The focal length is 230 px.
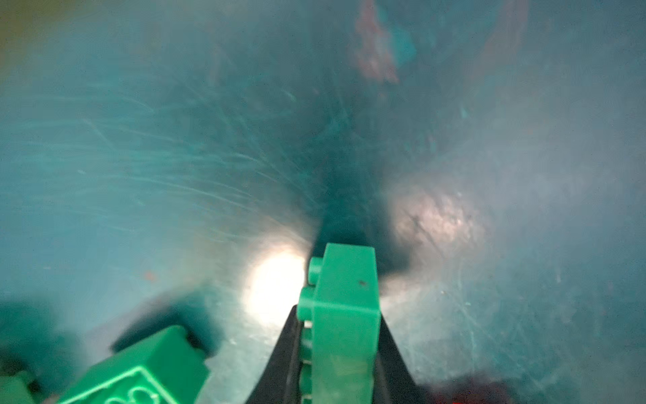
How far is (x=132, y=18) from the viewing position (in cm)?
8.2

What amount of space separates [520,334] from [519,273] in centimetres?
3.2

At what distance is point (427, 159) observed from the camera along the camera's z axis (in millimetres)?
88

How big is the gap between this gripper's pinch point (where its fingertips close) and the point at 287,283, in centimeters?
2.2

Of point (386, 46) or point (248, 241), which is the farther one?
point (248, 241)

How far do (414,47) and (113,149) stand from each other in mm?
125

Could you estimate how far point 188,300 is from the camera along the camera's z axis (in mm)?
114

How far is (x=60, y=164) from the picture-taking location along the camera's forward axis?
0.099m

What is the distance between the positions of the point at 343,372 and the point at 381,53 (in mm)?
100

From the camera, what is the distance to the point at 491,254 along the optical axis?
97 millimetres

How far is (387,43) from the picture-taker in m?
0.079

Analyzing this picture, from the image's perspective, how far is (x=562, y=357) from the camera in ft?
0.355

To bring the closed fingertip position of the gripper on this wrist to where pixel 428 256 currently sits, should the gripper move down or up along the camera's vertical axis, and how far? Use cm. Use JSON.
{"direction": "up", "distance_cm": 2.3}

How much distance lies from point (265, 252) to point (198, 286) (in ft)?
0.131

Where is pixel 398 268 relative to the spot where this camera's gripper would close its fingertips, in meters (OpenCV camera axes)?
(0.035, -0.017, 0.007)

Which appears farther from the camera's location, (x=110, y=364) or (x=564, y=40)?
(x=110, y=364)

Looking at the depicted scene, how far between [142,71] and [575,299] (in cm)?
20.1

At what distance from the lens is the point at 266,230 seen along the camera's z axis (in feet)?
0.330

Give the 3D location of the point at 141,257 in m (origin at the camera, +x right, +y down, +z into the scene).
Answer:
(-0.087, 0.031, 0.109)

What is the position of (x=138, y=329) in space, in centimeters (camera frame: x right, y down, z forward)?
(-9.8, 7.0, 12.1)

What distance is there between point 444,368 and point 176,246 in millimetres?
143

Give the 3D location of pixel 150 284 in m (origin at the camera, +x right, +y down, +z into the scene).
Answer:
(-0.086, 0.045, 0.113)

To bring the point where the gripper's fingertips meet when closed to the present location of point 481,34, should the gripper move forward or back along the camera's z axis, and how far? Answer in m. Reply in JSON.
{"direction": "back", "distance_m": 0.018}

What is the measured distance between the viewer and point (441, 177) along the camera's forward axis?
9.0 cm

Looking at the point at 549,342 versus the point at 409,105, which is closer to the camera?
the point at 409,105
